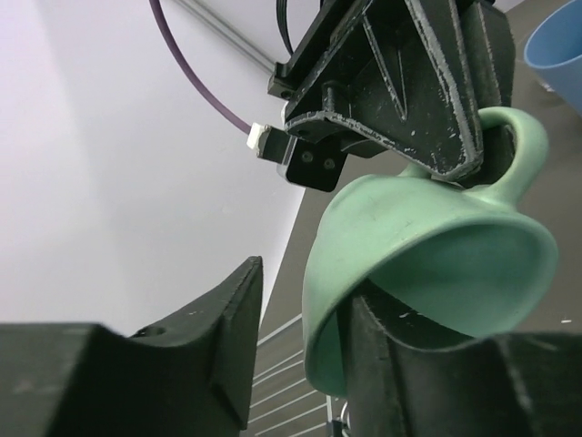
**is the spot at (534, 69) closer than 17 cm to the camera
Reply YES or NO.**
NO

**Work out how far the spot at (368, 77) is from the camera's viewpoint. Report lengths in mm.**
158 mm

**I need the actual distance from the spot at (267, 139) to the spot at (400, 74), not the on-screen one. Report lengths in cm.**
12.5 cm

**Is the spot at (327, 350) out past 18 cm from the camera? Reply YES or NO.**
NO

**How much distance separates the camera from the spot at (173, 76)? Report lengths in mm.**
822 mm

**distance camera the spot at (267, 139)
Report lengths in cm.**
24.6 cm

